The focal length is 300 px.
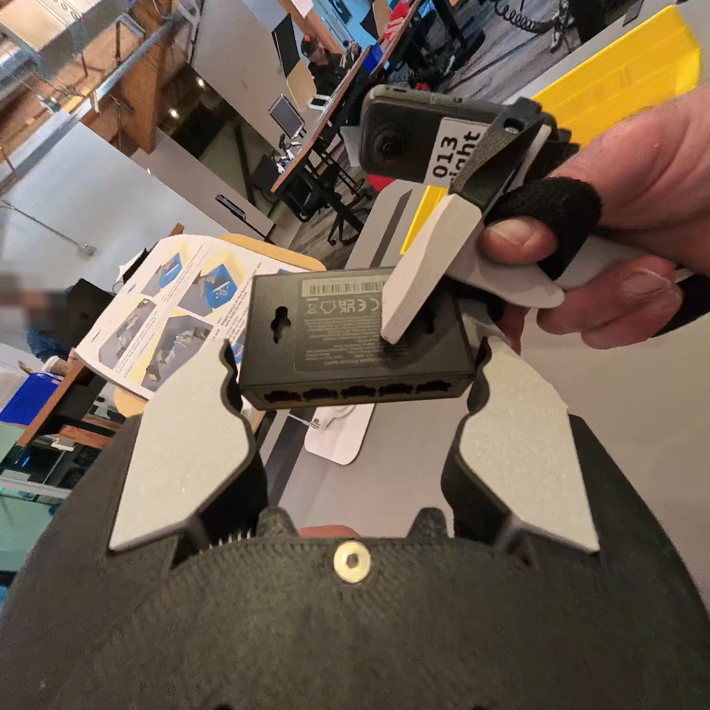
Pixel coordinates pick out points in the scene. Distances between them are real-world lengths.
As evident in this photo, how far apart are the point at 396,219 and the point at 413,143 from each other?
650 millimetres

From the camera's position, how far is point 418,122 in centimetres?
17.0

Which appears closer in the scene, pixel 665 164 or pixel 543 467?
pixel 543 467

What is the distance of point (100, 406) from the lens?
315.7cm

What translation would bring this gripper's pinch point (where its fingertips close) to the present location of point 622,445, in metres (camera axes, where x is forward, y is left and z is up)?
(0.099, -0.217, -0.084)

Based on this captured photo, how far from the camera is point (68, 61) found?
2.570 m

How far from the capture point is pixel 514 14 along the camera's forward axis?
1456mm

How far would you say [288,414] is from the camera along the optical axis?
2.276ft

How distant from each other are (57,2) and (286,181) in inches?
85.02

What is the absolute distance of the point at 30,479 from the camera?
404.4 cm

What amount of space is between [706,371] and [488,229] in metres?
0.258

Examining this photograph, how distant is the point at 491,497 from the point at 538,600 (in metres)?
0.019

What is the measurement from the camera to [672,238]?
0.120 m

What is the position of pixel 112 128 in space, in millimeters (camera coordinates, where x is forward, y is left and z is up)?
(4800, 3912, 3650)

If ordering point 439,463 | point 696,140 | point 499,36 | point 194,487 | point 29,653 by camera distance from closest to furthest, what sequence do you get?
point 29,653
point 194,487
point 696,140
point 439,463
point 499,36

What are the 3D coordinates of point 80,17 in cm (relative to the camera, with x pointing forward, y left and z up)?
(241.9, 223.2, 273.7)

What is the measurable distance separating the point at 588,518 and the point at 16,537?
6142 mm

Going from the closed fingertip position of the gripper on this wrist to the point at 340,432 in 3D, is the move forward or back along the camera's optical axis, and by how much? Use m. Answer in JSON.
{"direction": "forward", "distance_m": 0.373}

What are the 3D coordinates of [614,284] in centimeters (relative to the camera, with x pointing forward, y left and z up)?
(12.4, -10.8, 2.9)

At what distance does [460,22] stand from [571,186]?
19.340ft

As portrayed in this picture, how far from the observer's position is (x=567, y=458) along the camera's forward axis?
0.231 feet

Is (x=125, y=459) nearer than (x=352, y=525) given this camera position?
Yes

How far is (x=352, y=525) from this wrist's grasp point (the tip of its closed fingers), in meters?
0.355

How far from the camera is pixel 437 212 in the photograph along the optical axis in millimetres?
106

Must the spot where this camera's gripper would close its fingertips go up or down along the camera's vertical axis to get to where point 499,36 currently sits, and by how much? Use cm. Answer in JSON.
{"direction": "up", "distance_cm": 298.6}

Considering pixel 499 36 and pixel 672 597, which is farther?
pixel 499 36

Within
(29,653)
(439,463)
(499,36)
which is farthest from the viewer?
(499,36)
